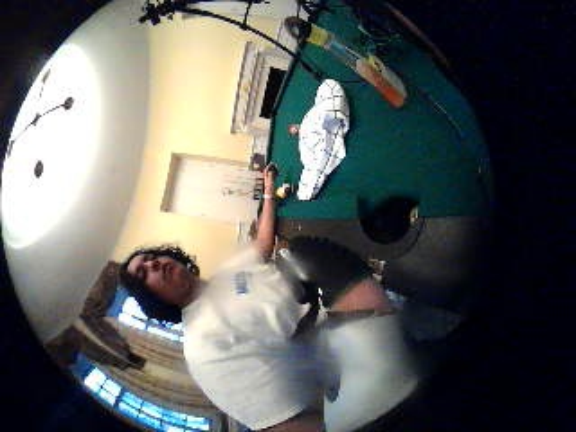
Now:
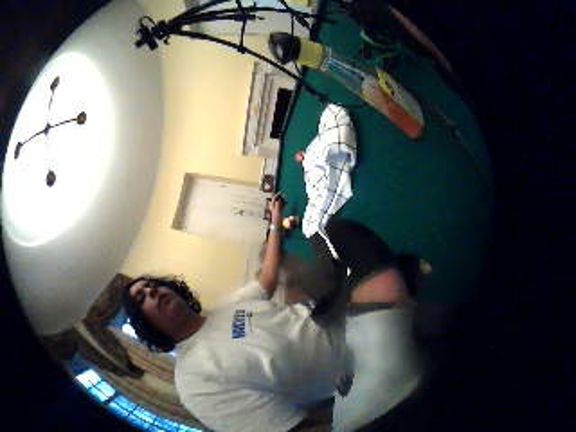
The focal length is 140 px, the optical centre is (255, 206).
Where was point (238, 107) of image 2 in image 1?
[226, 89]
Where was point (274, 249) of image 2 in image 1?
[269, 215]
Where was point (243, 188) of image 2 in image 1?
[232, 167]
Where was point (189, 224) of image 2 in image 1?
[177, 205]
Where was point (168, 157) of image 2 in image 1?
[154, 138]
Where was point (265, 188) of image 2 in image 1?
[254, 166]
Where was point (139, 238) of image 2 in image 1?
[128, 223]
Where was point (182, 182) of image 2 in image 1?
[169, 164]
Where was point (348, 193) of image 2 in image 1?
[342, 154]
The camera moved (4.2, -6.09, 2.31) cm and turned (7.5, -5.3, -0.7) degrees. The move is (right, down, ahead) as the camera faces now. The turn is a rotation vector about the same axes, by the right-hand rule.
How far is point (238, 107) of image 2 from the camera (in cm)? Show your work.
Match in image 1: (226, 89)
Lens distortion: too large to triangulate
Depth by eye ≈ 270.5 cm
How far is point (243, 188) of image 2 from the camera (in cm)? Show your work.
Match in image 1: (232, 167)
Lens distortion: small
Without the rotation = (232, 167) rotated by (-7.5, 5.3, 0.7) degrees = (246, 186)
Disparity in x = 246 - 243 = 3 px, too small to triangulate
Depth by eye ≈ 351.0 cm
